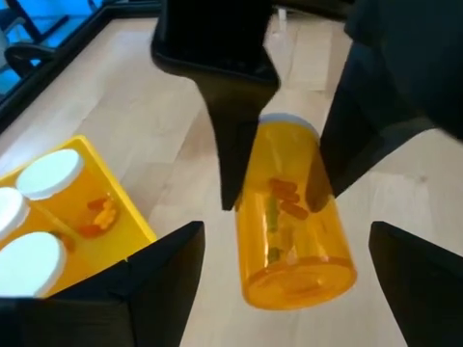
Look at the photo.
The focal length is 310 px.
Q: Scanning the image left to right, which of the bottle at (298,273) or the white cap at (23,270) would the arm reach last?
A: the bottle
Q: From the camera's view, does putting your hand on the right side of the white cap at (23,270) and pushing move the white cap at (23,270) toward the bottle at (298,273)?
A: no
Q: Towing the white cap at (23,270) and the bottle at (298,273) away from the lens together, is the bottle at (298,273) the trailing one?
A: yes
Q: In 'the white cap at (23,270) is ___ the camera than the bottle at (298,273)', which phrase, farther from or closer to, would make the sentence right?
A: farther from
